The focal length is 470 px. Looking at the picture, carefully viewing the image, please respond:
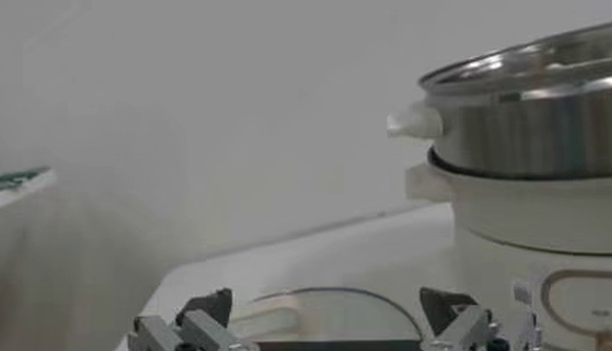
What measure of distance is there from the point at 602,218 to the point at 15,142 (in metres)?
0.82

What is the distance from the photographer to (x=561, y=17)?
2.230 feet

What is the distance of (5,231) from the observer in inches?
31.71

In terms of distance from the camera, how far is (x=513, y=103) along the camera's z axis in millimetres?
318

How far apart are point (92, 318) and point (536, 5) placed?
0.89m

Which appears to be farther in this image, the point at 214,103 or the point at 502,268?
the point at 214,103

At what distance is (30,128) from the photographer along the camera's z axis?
75.7cm

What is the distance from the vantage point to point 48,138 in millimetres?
760

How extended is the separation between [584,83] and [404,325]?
0.900 ft

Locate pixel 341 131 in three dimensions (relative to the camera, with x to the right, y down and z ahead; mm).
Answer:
(55, -68, 734)

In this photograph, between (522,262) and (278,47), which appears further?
(278,47)

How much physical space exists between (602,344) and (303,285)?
0.34 metres

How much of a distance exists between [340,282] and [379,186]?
223 millimetres

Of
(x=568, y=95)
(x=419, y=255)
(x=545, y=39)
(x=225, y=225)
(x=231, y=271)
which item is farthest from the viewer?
(x=225, y=225)

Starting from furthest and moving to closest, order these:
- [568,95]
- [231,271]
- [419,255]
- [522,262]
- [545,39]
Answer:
[231,271] > [419,255] > [545,39] > [522,262] > [568,95]

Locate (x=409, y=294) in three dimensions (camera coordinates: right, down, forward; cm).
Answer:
(11.3, 13.0, 51.4)

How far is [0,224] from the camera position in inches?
31.57

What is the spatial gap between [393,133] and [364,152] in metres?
0.33

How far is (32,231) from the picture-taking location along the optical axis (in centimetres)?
80.3

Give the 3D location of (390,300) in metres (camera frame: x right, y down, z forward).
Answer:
(0.091, 0.135, 0.506)

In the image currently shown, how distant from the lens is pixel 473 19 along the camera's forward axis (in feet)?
2.25

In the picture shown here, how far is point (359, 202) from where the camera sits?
2.497 feet

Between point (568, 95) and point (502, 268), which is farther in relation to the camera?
point (502, 268)
